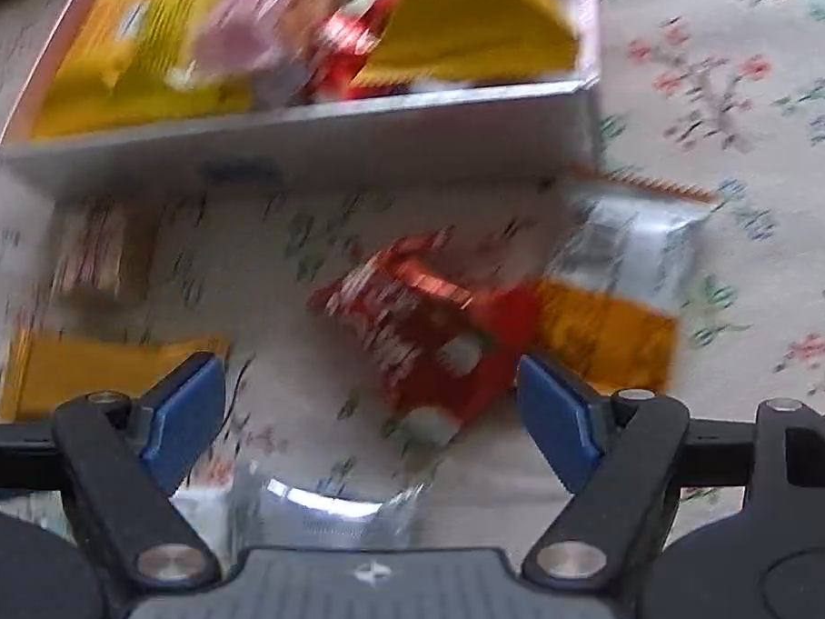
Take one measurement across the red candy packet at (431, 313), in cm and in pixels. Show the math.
Real size ≈ 5.2 cm
Endpoints: (383, 250), (497, 398)
Size in the image = sqrt((497 - 383)^2 + (398 - 250)^2) = 187 px
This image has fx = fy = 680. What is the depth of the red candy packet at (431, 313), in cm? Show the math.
Depth = focal length * real size / size in the image = 680 * 5.2 / 187 = 18.9 cm
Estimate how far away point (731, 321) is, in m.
0.177
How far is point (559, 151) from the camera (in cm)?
20.3
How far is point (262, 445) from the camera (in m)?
0.206
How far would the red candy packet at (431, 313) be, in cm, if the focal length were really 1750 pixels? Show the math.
Depth = focal length * real size / size in the image = 1750 * 5.2 / 187 = 48.7 cm
